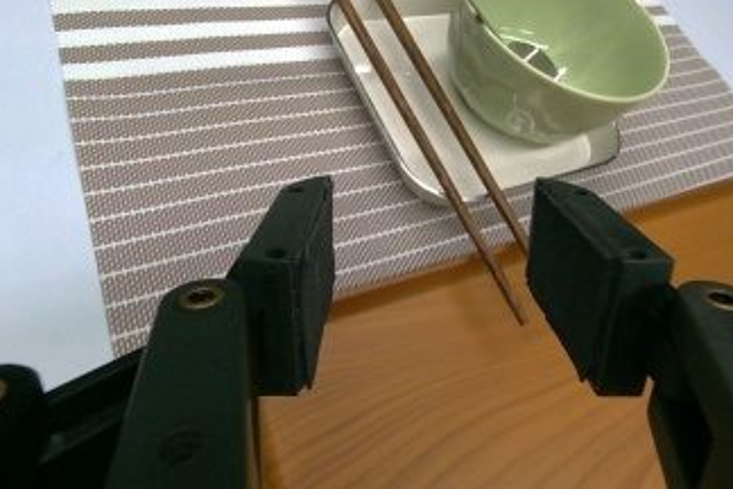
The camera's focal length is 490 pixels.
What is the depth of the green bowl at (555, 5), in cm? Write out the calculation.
Real span ≈ 11.9 cm
Opposite edges: (449, 44), (663, 44)
Apparent span = 663 − 449 = 214 px
Depth = focal length × real span / apparent span = 490 × 11.9 / 214 = 27.2 cm
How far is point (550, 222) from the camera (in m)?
0.10
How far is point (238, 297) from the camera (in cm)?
7.4
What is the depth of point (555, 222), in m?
0.10
